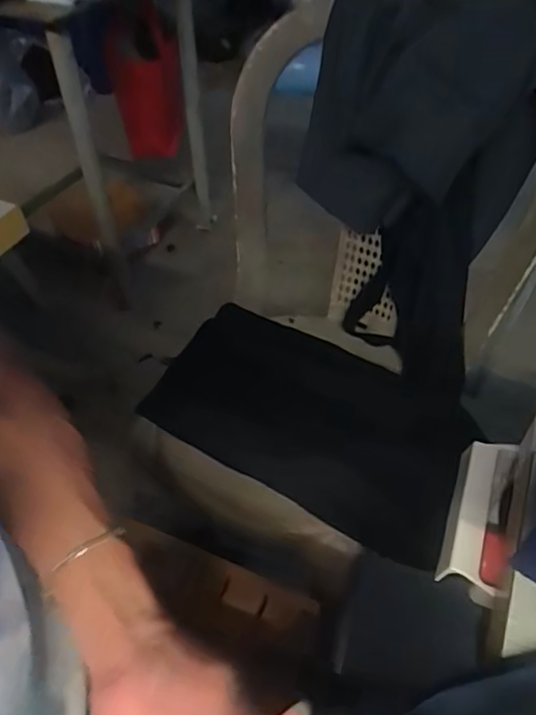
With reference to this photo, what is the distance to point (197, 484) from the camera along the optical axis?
716mm

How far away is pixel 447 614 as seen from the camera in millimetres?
646

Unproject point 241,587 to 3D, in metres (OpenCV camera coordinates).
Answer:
(-0.032, 0.270, 0.646)

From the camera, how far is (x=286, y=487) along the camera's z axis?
0.695 m

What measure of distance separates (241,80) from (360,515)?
0.609 m

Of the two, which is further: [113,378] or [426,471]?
[113,378]

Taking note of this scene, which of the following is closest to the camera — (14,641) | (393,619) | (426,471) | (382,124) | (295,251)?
(14,641)

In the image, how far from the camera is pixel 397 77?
0.677 metres

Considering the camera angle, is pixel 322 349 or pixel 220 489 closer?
pixel 220 489

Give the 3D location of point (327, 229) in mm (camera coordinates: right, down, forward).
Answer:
(169, -365, 1571)

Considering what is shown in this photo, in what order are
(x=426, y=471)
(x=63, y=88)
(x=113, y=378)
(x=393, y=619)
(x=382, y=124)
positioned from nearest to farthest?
(x=393, y=619)
(x=426, y=471)
(x=382, y=124)
(x=63, y=88)
(x=113, y=378)

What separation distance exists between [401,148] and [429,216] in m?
0.145

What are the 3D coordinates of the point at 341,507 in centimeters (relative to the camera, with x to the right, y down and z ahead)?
(9.2, 18.7, 68.6)

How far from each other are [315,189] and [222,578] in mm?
558

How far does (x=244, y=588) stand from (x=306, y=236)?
118.4 cm

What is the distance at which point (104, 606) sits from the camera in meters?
0.327

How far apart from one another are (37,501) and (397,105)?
0.652 meters

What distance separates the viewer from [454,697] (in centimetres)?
28.0

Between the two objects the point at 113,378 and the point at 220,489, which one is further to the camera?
the point at 113,378

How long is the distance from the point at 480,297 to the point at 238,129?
0.412 meters

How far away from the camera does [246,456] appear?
0.733 m

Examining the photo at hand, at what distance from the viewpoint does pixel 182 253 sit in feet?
6.129

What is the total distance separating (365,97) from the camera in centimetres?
78.2
